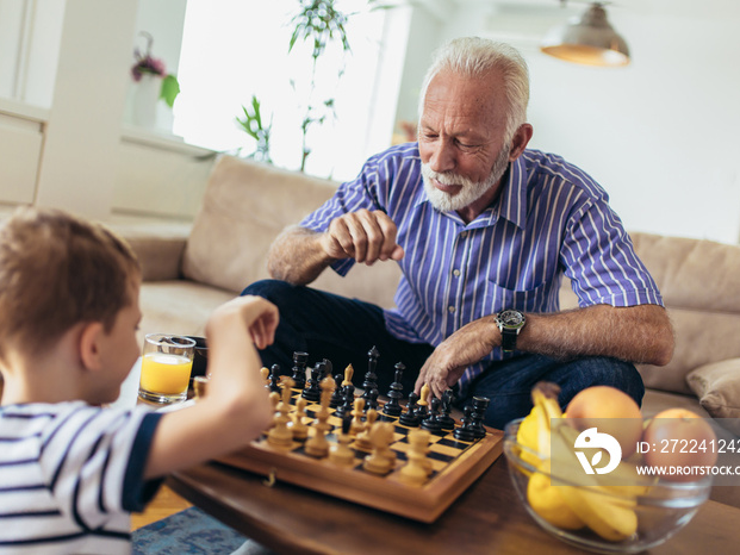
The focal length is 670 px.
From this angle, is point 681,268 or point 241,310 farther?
point 681,268

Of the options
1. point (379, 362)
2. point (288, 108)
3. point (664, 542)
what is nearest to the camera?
point (664, 542)

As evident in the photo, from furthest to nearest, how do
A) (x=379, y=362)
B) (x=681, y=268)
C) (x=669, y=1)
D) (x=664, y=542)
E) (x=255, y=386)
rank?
(x=669, y=1) > (x=681, y=268) > (x=379, y=362) > (x=664, y=542) > (x=255, y=386)

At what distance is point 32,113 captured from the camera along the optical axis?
2462mm

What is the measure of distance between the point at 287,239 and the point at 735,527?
4.08 feet

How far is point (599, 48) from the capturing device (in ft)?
11.7

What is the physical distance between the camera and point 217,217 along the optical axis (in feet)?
9.15

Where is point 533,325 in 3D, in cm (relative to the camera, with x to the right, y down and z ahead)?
(38, 11, 158)

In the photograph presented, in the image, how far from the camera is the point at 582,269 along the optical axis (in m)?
1.65

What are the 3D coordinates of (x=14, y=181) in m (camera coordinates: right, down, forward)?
(-1.30, -0.35, 2.45)

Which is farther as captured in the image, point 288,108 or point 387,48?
point 387,48

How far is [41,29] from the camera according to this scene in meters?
2.55

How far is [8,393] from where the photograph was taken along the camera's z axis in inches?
30.0

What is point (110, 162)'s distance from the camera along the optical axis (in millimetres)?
2857

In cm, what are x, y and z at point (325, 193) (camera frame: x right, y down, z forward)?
(-17, -33, 264)

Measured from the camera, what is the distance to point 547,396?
81 cm

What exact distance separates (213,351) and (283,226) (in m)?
1.89

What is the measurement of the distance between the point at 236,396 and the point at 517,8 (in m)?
7.22

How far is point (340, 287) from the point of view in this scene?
252cm

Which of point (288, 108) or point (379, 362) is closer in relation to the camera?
point (379, 362)

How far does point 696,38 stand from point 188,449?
270 inches

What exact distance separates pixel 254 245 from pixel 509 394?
1414 millimetres

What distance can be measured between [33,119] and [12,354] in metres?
2.05
